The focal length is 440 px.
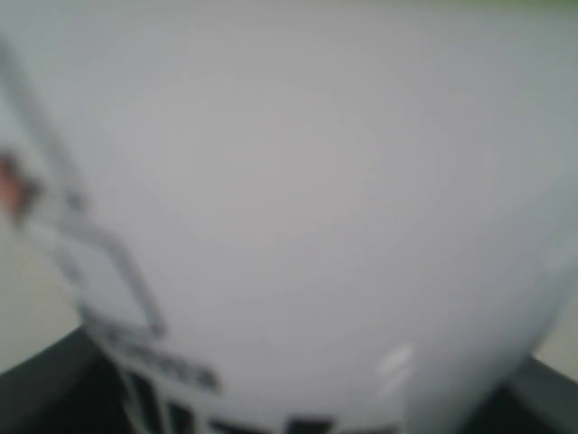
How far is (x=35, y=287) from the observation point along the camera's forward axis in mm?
192

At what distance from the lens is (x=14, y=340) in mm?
173

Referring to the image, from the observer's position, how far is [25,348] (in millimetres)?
170

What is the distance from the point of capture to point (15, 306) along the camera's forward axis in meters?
0.186

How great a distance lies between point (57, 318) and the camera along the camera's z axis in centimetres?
17.9

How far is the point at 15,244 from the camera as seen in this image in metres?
0.214
